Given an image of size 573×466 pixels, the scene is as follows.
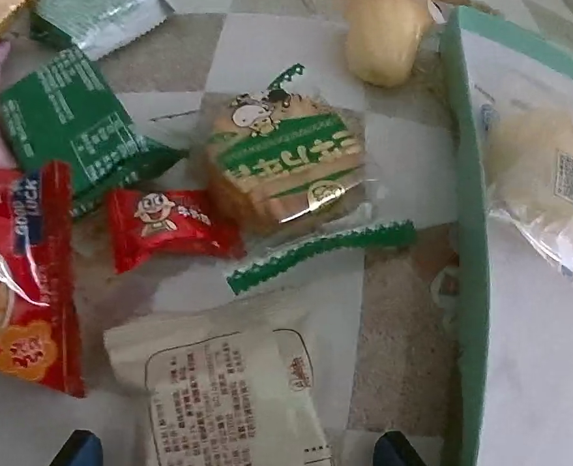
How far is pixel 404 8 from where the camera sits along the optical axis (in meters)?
0.143

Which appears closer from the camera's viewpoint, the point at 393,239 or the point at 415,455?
the point at 415,455

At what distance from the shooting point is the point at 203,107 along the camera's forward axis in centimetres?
15.7

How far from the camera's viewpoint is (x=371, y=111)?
16.3 centimetres

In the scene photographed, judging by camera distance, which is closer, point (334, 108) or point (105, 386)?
point (105, 386)

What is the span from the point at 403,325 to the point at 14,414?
13.8 cm

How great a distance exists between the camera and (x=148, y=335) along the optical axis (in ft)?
0.378

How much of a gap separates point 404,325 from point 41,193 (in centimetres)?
11.6

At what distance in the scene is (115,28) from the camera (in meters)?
0.156

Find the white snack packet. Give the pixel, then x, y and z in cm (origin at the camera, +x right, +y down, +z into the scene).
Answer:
(235,445), at (-1.3, 5.4, 9.3)

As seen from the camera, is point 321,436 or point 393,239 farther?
point 393,239

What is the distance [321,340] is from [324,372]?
0.010m

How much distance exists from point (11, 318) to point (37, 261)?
18 mm

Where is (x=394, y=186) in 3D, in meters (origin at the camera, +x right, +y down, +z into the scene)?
(0.041, -0.018, 0.149)

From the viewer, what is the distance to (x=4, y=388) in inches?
4.22

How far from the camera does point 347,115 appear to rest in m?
0.161

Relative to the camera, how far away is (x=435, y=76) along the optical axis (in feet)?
0.582

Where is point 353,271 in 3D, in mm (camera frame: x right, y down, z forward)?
(23, 12, 134)
